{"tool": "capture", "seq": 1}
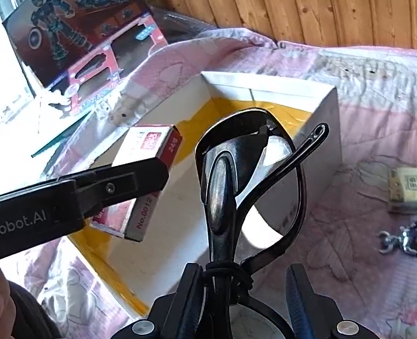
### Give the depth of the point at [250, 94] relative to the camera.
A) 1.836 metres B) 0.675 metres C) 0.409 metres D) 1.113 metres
C

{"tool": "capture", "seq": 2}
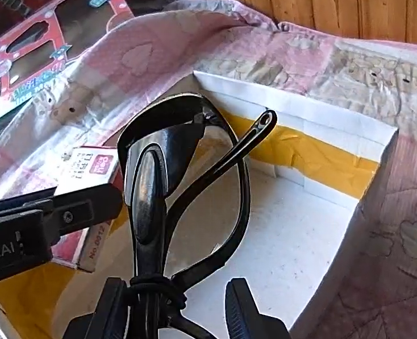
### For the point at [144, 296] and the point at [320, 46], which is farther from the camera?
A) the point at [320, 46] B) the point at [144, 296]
A

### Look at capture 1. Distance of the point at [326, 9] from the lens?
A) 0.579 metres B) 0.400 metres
A

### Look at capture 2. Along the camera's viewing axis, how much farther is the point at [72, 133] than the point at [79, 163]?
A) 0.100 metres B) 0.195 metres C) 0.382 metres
C

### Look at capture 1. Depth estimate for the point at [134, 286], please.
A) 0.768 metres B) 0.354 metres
B

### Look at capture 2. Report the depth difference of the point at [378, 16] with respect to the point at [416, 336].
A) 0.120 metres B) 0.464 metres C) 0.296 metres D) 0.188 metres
C

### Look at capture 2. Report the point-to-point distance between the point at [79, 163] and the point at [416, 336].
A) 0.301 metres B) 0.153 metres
A

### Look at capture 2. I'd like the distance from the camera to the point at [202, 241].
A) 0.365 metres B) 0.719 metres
A

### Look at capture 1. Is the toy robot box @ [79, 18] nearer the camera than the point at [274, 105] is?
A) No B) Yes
A

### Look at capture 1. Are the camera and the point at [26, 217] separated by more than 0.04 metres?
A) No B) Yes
B

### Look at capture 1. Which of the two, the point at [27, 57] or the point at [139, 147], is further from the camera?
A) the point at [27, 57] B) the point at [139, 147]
A

